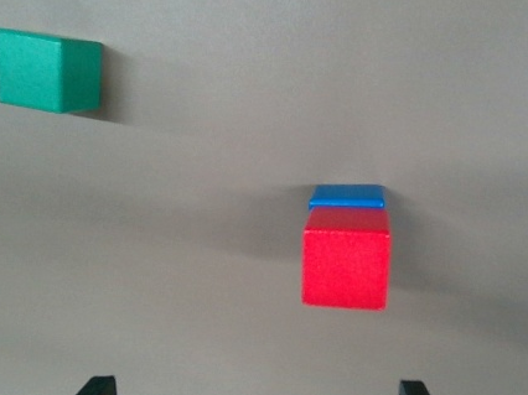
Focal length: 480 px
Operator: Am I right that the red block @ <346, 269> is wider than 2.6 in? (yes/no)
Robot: no
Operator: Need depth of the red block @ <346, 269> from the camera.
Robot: approx. 27.6 cm
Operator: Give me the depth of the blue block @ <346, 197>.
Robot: approx. 32.3 cm
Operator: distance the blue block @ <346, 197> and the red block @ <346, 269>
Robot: approx. 6.4 cm
